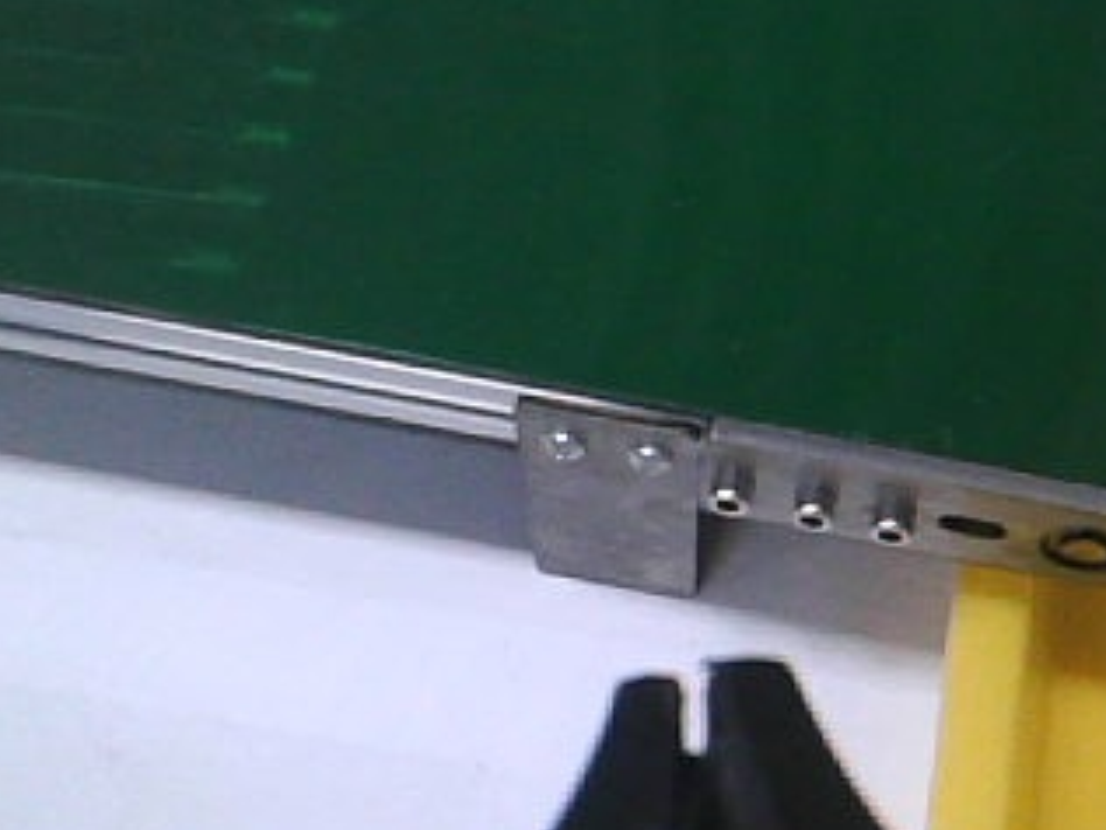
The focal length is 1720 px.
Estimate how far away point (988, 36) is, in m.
0.342
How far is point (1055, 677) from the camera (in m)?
0.345
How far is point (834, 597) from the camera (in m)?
0.356
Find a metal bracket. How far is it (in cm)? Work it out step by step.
Position in the image: (610, 478)
Opposite edges: (525, 485), (698, 510)
Size in the image = sqrt((698 - 525)^2 + (510 - 485)^2) = 175 px
True size: about 3.3 cm
Distance = focal length * true size / size in the image = 1720 * 3.3 / 175 = 32.4 cm
